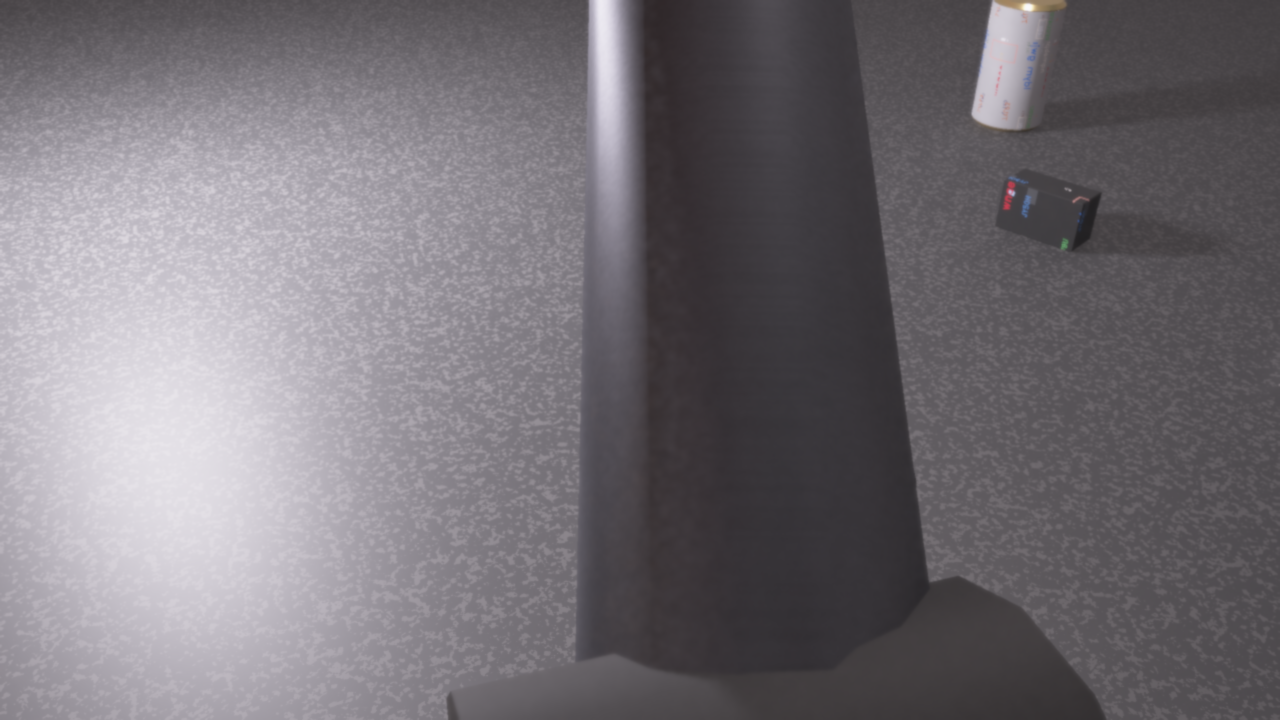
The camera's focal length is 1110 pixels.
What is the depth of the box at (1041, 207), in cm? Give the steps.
Actual size ≈ 7.2 cm
Endpoints: (1001, 195), (1093, 224)
Size in the image = √((1093 − 1001)² + (224 − 195)²) = 96 px
Depth = focal length × actual size / size in the image = 1110 × 7.2 / 96 = 83.2 cm
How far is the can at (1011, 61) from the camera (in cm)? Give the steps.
Actual size ≈ 6.4 cm
Endpoints: (983, 56), (1052, 69)
Size in the image = √((1052 − 983)² + (69 − 56)²) = 70 px
Depth = focal length × actual size / size in the image = 1110 × 6.4 / 70 = 101.5 cm
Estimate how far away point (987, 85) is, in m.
1.069
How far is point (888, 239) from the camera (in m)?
0.879
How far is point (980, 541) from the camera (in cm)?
58.2
